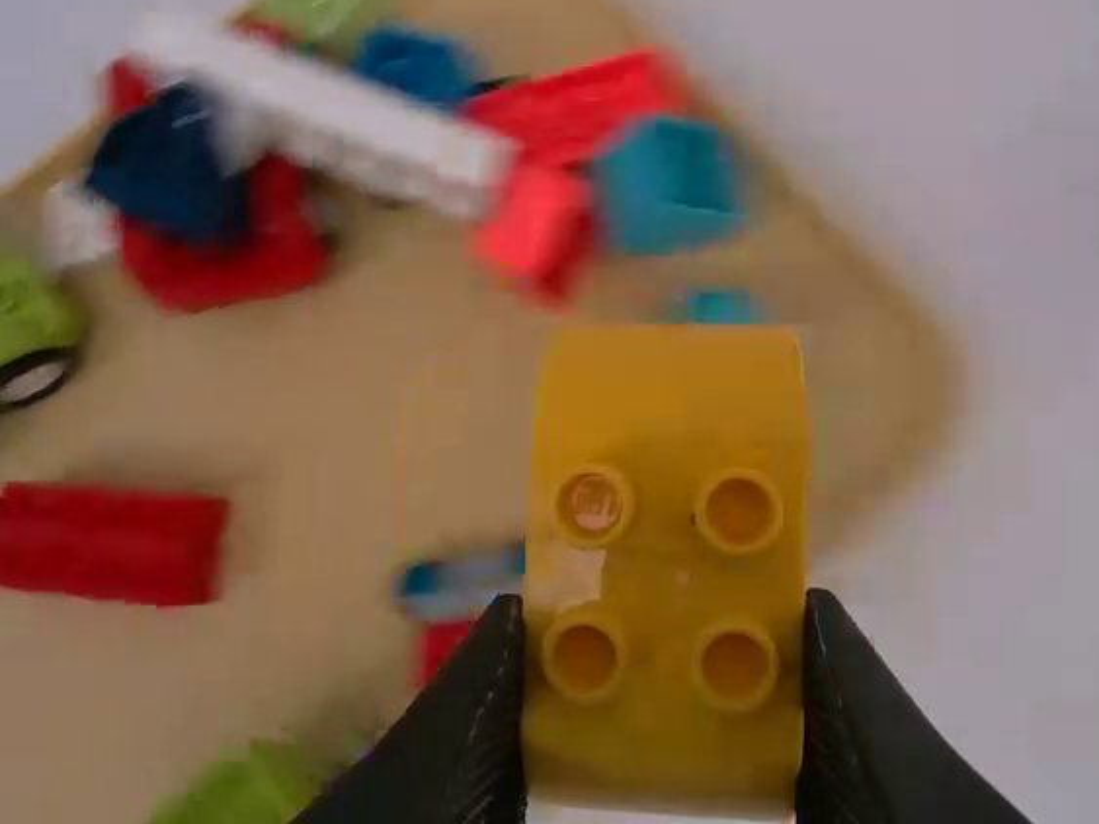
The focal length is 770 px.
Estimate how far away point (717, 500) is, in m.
0.086
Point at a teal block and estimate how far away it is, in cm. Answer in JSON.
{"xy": [668, 184], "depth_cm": 22.1}
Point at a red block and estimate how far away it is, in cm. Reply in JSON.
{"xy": [116, 545], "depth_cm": 22.0}
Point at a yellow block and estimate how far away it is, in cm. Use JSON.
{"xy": [668, 553], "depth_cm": 8.7}
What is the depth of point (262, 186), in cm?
23.2
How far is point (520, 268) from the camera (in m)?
0.213
